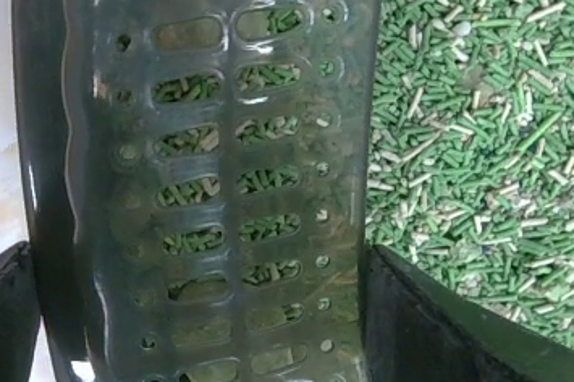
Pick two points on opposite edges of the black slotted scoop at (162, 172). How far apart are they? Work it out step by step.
True size: about 7.1 cm
Endpoints: (24, 166), (363, 182)
Size in the image = sqrt((363 - 24)^2 + (182 - 166)^2) = 339 px
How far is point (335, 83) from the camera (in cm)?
12.3
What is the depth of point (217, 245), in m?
0.128
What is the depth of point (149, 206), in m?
0.126
